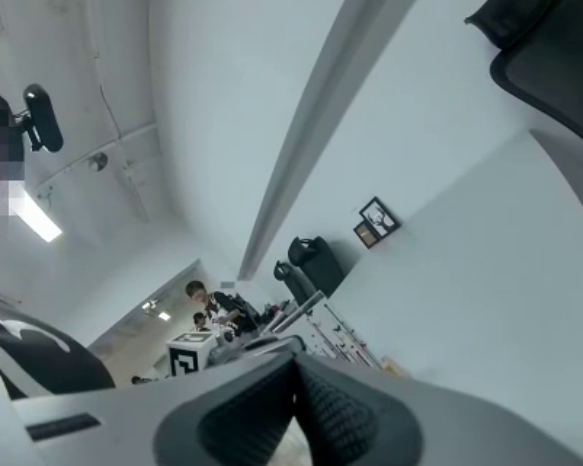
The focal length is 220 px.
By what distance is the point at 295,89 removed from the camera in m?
0.850

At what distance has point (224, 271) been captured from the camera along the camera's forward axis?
3223mm

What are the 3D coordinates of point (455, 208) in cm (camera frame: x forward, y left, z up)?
(55.3, -48.4, 7.8)

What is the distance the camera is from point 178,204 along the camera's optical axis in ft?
9.737

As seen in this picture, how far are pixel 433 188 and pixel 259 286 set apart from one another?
8.758 ft

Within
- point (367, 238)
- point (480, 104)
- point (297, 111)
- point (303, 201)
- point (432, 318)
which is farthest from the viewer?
point (303, 201)

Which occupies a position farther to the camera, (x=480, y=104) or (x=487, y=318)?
(x=480, y=104)

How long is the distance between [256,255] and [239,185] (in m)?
1.050

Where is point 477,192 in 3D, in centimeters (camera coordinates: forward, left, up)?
(49.0, -51.1, 11.9)

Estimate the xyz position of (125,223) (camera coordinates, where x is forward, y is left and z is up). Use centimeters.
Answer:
(290.5, 247.7, 17.0)

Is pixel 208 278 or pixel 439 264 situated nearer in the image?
pixel 439 264

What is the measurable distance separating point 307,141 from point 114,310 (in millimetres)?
3172

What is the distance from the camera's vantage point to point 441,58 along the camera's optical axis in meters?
0.538

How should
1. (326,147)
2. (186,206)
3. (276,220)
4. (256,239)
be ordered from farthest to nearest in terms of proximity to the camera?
(186,206) → (256,239) → (276,220) → (326,147)

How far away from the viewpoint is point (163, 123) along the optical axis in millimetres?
1879

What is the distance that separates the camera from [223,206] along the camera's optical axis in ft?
6.517

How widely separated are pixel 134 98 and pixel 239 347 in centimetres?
232.7

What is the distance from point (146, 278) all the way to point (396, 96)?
3.400 meters

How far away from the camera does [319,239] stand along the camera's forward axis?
4.389 ft

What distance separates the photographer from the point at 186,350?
0.253m

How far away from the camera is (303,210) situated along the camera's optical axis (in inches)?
58.52

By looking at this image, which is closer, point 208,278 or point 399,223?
point 399,223

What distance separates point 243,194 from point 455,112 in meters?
1.373
